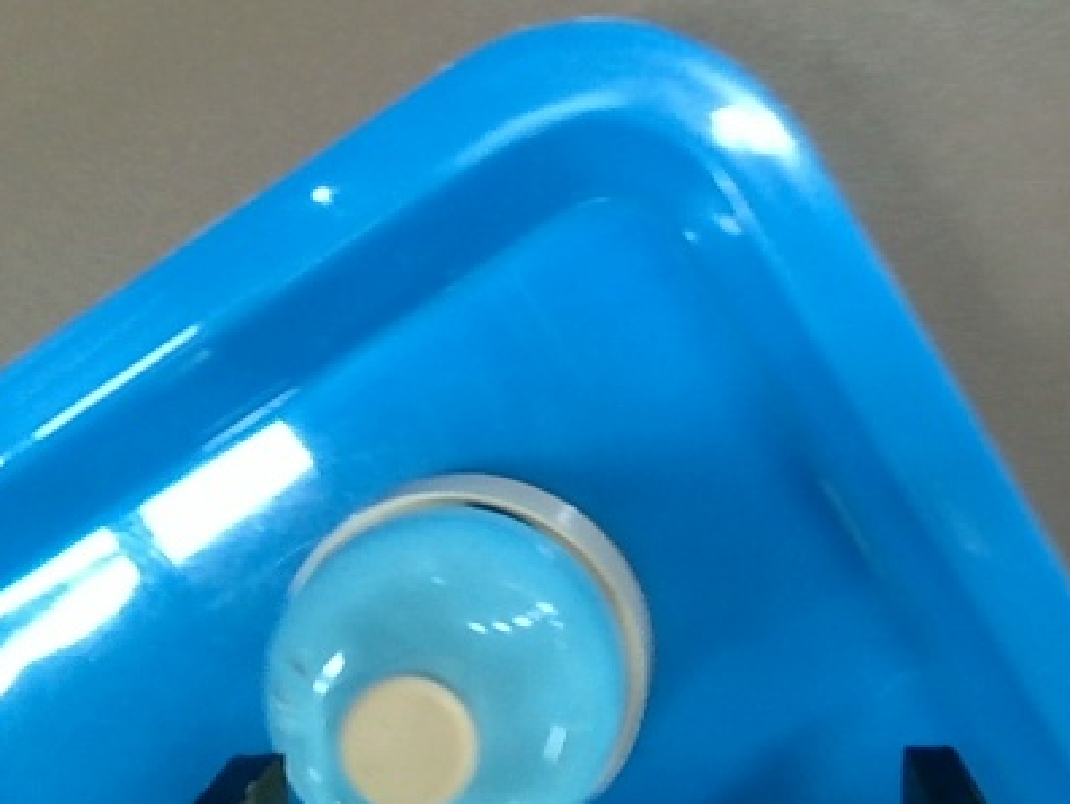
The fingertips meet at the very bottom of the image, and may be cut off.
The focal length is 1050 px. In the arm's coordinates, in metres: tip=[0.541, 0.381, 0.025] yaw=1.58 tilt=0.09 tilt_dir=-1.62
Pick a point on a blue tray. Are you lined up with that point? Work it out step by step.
Blue tray: at (583, 276)
Going straight down, the gripper lands at: (595, 770)
Offset right in the image ≈ -0.004 m
Offset up in the image ≈ 0.077 m
Image right, in the arm's axes = (cos(yaw), sin(yaw)) = (cos(1.58), sin(1.58)) = (-0.009, 1.000)
Image up, in the arm's axes = (-sin(yaw), cos(yaw)) = (-1.000, -0.009)
Move = offset right × image right + offset up × image up = -0.004 × (-0.009, 1.000) + 0.077 × (-1.000, -0.009) = (-0.077, -0.005) m
New position = tip + move = (0.541, 0.381) + (-0.077, -0.005) = (0.464, 0.376) m
Length of the move = √((-0.077)² + (-0.005)²) = 0.077 m
Lined up (within 0.02 m)? 0.077 ≥ 0.02, so no
